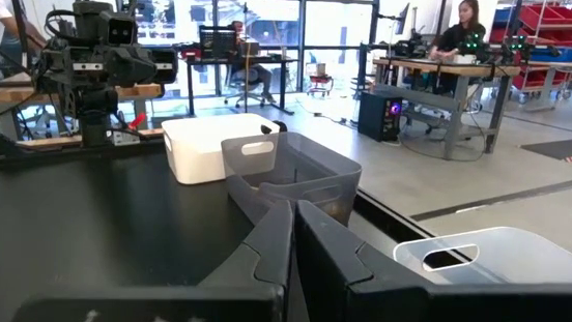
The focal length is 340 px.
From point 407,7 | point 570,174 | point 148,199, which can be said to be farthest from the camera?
point 407,7

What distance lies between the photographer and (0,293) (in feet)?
1.013

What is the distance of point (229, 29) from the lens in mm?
4089

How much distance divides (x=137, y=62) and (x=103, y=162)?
10.31 inches

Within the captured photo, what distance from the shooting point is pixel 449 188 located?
2557mm

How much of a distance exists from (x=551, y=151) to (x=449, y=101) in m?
1.195

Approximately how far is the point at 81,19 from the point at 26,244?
0.368 m

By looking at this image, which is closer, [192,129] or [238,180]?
[238,180]

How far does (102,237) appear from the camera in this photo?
40.5 centimetres

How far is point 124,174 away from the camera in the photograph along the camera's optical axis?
0.599 m

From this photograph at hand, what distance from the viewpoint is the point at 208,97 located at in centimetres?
446.4

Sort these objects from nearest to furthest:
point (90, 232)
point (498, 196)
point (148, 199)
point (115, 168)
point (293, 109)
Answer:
1. point (90, 232)
2. point (148, 199)
3. point (115, 168)
4. point (498, 196)
5. point (293, 109)

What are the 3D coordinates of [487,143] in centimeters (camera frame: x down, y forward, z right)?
(-17.1, 337.0, 196.1)

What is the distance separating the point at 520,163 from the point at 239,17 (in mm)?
3523

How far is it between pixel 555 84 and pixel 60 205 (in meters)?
6.259

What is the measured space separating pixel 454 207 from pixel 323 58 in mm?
3338

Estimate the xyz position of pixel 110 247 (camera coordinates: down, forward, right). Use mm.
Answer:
(103, 386, -207)

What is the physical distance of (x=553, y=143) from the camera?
3.587 m

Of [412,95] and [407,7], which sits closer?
[412,95]

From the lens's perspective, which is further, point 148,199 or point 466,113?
point 466,113

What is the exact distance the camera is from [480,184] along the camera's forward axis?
8.697 feet

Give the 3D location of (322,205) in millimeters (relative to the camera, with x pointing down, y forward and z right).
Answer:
(53, 408, 44)

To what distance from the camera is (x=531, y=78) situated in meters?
4.886
